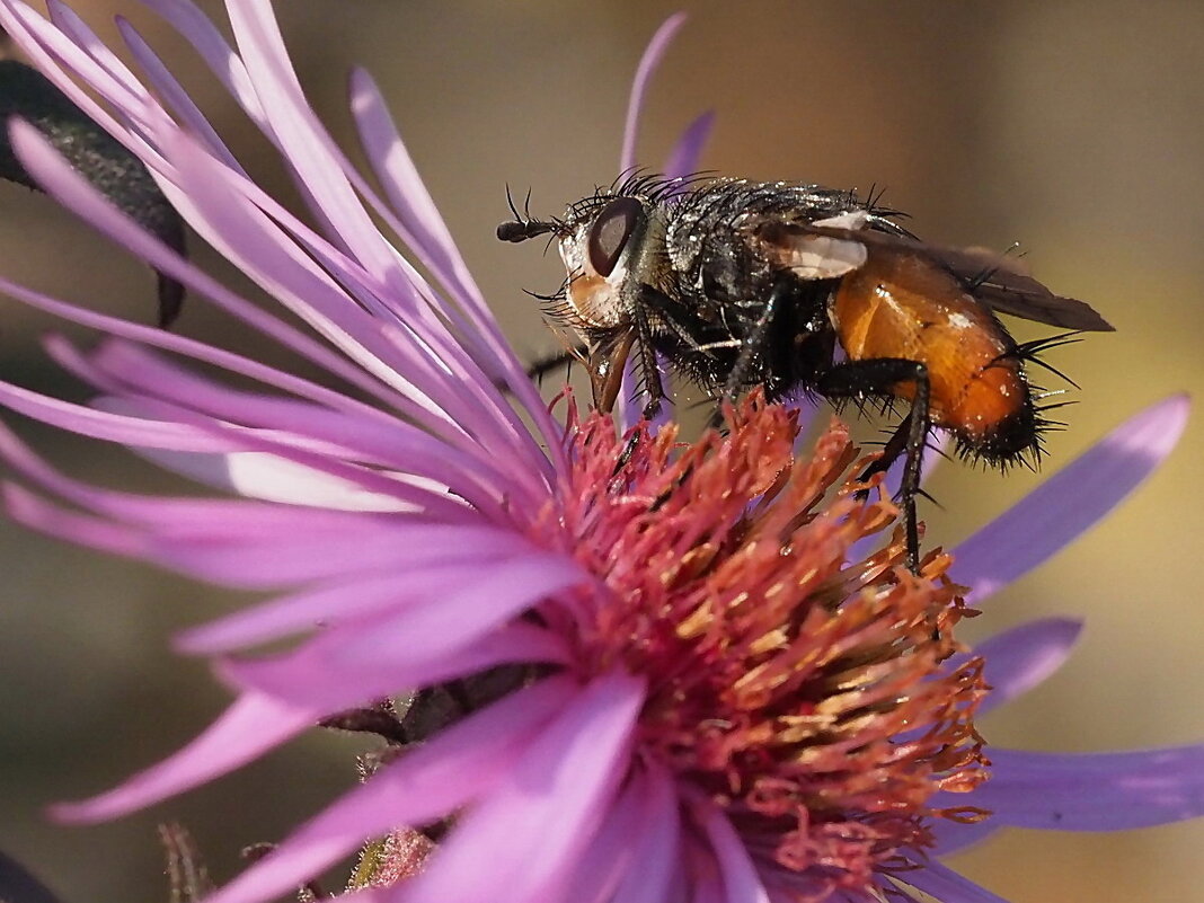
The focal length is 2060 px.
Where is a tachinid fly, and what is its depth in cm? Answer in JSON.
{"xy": [806, 311], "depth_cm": 4.1}
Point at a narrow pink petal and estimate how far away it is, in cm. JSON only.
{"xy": [308, 423], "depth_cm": 3.4}
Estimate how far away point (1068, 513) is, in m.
0.05
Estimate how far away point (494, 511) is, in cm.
3.8
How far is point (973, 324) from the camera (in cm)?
4.0
